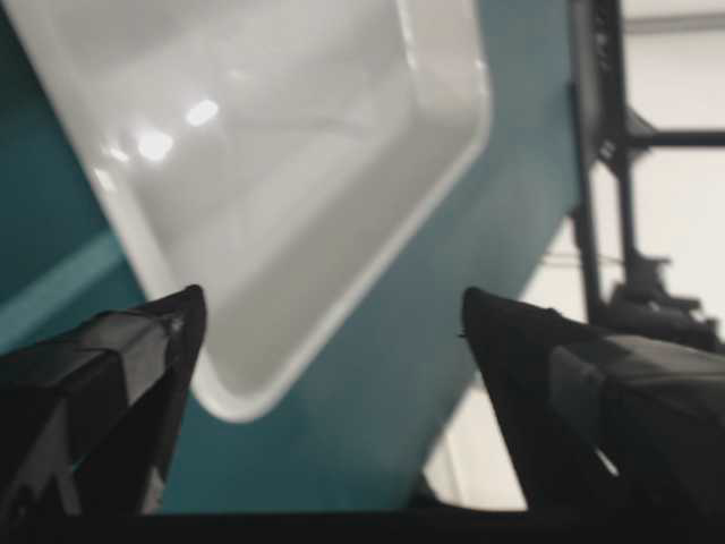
Tell me which of the surface at (560, 441) and the surface at (30, 42) sits nearer to the lens. Tell me briefly.
Answer: Should be the surface at (560, 441).
What distance is the surface at (386, 331) from the camera at? Tell me briefly.
Answer: The camera is 40.8 cm from the surface at (386, 331).
Of the two, the surface at (237, 356) and the surface at (309, 156), which one is farther back? Tell me briefly.
Answer: It's the surface at (309, 156).
distance from camera to the surface at (536, 258)? Tell me briefly.
Answer: That's 60.2 cm.
How far from the camera would you say the surface at (262, 266) is? Tell me briefly.
Answer: About 31.6 cm.
How far from the surface at (386, 331) is the surface at (536, 258)? Tell me briefly.
Answer: Just about 24.0 cm.
